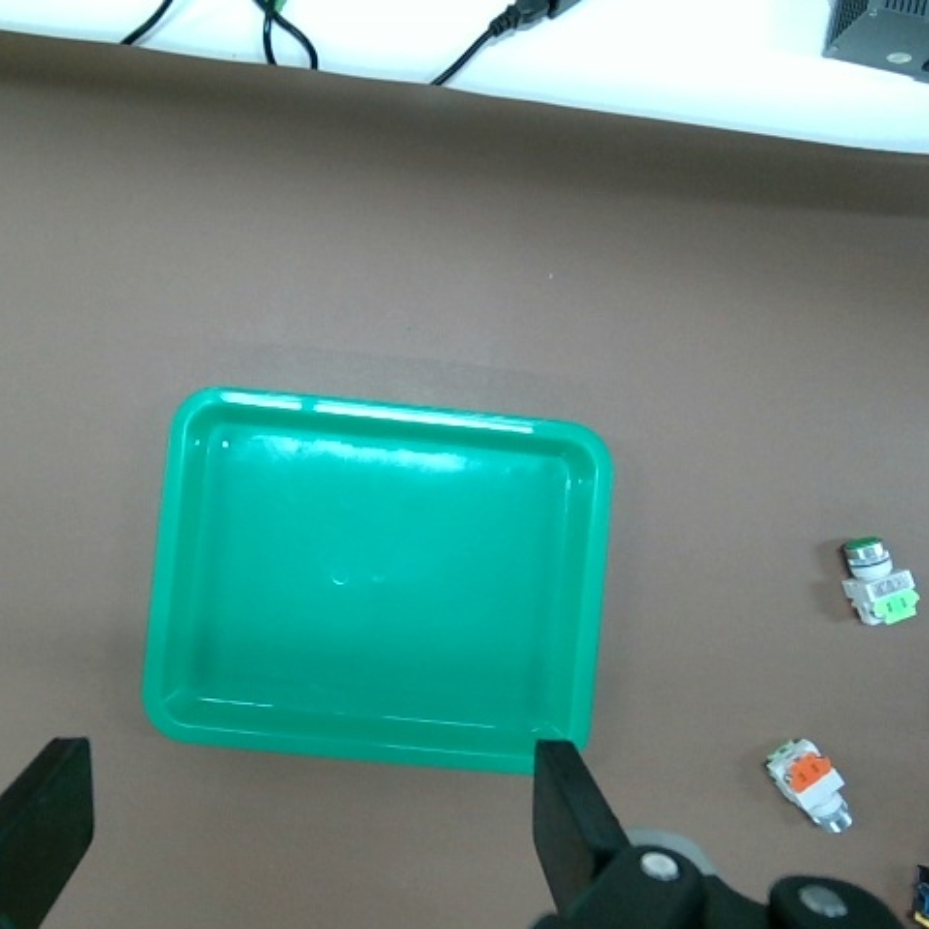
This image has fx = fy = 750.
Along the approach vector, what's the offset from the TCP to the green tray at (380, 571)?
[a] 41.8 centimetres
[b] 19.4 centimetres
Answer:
a
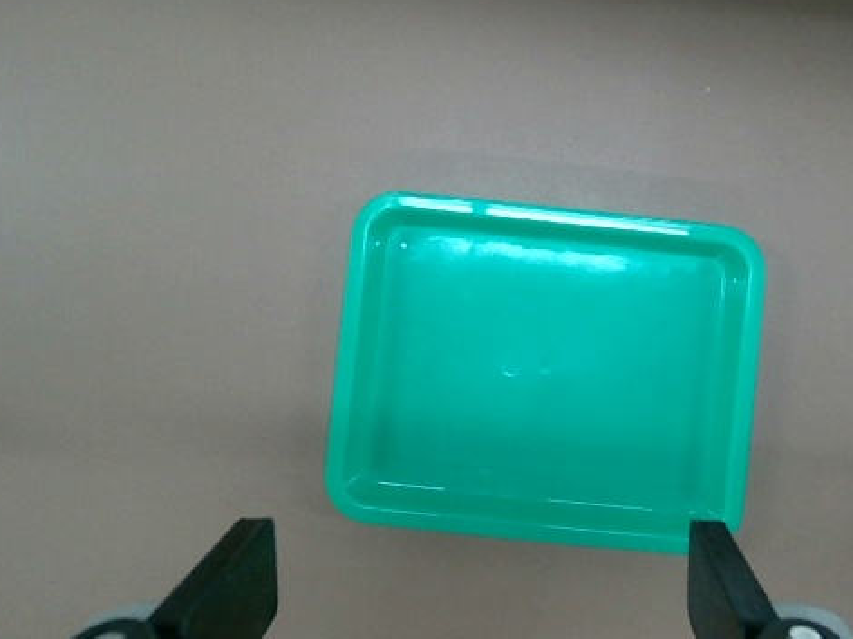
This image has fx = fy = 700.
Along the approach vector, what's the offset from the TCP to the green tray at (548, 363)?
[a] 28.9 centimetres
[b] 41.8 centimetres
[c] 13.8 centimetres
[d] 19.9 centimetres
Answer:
b
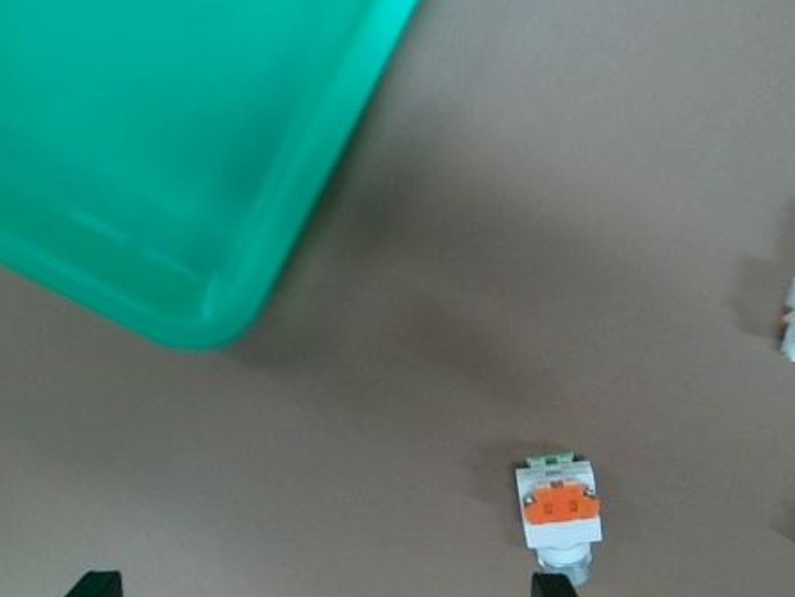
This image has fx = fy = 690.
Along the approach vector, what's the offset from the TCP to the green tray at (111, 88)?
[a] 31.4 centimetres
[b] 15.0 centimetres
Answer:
b
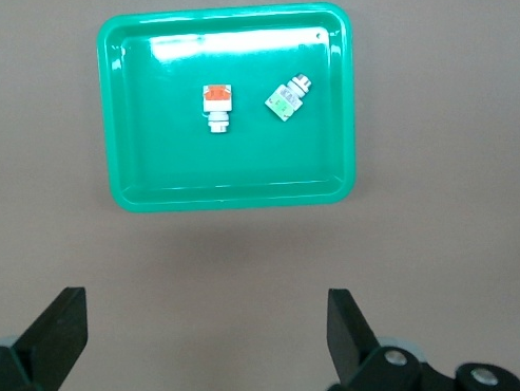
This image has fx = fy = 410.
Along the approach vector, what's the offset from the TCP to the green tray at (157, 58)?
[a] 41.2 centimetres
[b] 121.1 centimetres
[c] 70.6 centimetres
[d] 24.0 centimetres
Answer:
a
